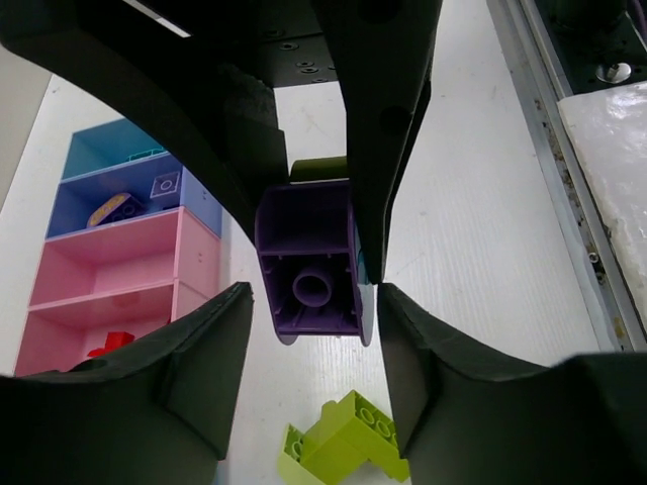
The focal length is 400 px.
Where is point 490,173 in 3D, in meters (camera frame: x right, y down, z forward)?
(0.161, -0.073, 0.386)

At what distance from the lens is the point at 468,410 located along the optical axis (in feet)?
0.18

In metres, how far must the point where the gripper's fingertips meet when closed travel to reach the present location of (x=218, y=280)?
0.29

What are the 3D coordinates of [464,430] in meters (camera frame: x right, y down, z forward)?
(0.021, 0.027, 0.058)

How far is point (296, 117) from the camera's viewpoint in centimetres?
48.5

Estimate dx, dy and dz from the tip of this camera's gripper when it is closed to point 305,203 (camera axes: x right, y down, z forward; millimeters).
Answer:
(-1, -31, -13)

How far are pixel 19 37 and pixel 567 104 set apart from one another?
0.45 metres

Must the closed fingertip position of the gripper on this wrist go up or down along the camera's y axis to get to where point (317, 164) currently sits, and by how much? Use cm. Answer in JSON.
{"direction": "up", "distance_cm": 4.9}

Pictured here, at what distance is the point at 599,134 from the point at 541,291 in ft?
0.55

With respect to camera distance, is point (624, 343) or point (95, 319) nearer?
point (624, 343)

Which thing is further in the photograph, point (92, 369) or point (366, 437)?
point (366, 437)

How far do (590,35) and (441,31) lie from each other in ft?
0.53

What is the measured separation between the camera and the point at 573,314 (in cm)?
31.5

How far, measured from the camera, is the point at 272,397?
13.82 inches

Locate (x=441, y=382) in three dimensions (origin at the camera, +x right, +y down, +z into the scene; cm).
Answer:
(2.0, 2.3, 6.8)

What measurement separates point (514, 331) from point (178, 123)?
309mm

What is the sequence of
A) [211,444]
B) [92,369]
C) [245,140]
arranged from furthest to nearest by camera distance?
[245,140] > [211,444] > [92,369]

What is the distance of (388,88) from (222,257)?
36.6cm

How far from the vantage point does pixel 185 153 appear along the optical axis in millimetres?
112

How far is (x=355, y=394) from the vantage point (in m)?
0.29

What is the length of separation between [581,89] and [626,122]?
0.184 ft

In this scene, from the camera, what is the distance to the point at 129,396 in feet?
0.21

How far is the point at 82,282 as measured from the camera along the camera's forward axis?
437mm

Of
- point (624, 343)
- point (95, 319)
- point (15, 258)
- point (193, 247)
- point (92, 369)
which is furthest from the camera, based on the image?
point (15, 258)

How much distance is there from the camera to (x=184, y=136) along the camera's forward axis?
0.349ft

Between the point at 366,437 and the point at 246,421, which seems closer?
the point at 366,437

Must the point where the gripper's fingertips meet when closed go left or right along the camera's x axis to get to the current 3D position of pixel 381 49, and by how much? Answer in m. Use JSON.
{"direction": "right", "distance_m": 0.017}
